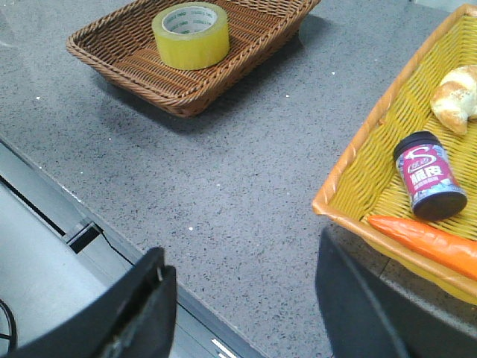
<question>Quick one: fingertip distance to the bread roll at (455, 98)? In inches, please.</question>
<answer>15.9 inches</answer>
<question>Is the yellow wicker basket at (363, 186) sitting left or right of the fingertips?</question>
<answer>right</answer>
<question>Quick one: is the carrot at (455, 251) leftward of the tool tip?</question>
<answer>no</answer>
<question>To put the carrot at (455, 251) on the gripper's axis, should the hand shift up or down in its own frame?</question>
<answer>down</answer>
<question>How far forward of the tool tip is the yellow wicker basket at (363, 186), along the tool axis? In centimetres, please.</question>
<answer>23.8 centimetres</answer>
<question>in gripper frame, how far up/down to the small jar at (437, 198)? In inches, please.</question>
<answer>down: 2.7 inches</answer>
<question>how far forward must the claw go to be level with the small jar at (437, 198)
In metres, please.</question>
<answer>0.207 metres</answer>
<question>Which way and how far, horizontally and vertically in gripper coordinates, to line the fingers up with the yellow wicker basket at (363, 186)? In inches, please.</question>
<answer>right: 4.8 inches; down: 2.8 inches</answer>
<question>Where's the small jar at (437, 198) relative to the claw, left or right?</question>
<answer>right</answer>
